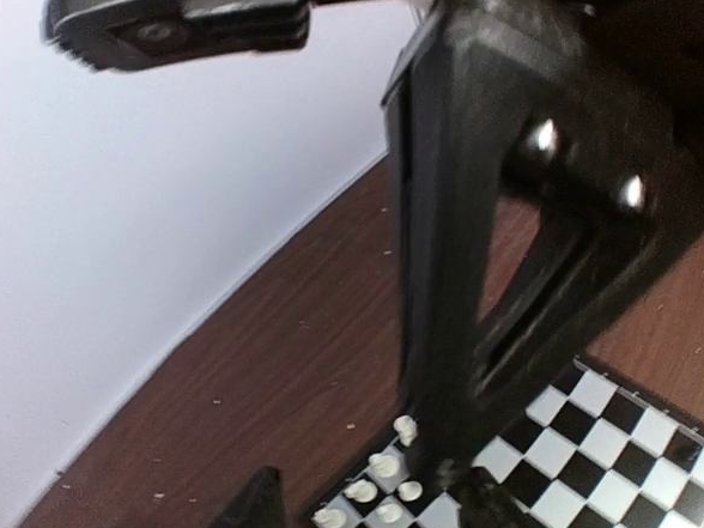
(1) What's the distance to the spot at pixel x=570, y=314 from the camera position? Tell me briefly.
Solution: Around 7.6 cm.
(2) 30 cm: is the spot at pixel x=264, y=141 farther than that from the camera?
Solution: yes
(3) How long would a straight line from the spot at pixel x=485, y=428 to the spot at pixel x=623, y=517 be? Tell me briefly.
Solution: That's roughly 25.8 cm.
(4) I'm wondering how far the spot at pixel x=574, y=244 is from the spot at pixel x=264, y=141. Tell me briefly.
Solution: Best guess: 53.0 cm.
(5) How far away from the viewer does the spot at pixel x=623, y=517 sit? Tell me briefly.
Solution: The spot at pixel x=623, y=517 sits about 20.8 cm away.
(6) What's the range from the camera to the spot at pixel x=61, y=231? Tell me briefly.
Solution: Maybe 41.2 cm.
